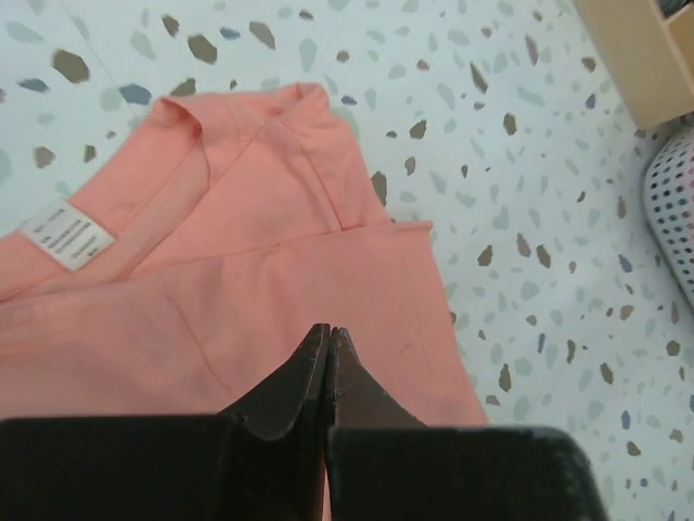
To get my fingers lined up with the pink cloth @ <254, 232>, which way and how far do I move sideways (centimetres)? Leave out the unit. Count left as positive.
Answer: 5.1
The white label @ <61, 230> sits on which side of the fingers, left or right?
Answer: left
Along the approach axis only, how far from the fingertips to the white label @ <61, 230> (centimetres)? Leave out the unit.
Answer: 7.5
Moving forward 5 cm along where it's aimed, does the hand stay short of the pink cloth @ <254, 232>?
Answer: yep
